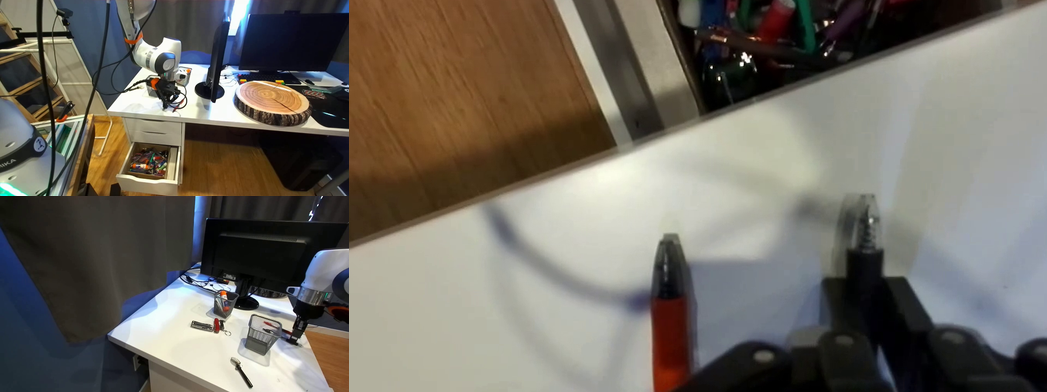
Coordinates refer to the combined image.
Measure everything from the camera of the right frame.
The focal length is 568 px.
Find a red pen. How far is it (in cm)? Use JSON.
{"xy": [670, 343], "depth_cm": 15.8}
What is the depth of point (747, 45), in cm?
44.7
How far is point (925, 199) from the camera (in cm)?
16.7
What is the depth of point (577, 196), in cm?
15.8
